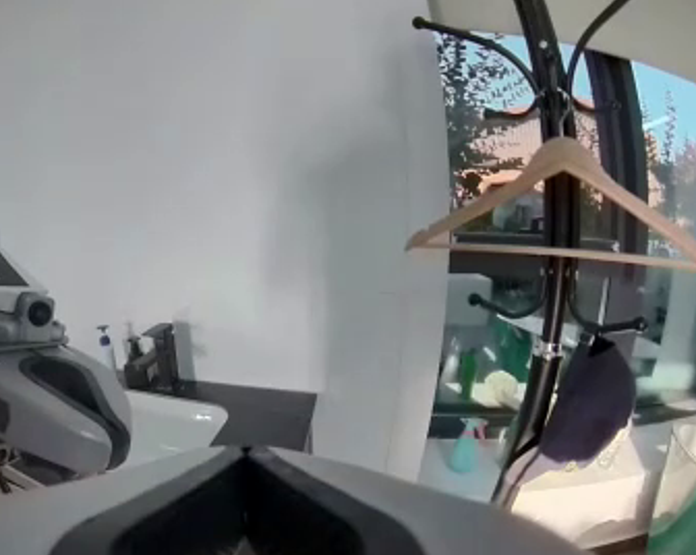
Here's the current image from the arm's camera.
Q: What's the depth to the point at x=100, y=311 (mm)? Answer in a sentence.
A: The point at x=100, y=311 lies at roughly 751mm from the camera.
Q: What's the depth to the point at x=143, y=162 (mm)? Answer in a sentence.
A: The point at x=143, y=162 lies at roughly 690mm from the camera.
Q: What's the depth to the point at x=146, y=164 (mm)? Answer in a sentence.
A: The point at x=146, y=164 lies at roughly 691mm from the camera.
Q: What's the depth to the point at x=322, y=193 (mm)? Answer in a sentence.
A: The point at x=322, y=193 lies at roughly 706mm from the camera.
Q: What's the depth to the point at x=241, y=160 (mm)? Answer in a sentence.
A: The point at x=241, y=160 lies at roughly 693mm from the camera.
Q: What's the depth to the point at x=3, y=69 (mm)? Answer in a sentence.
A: The point at x=3, y=69 lies at roughly 621mm from the camera.
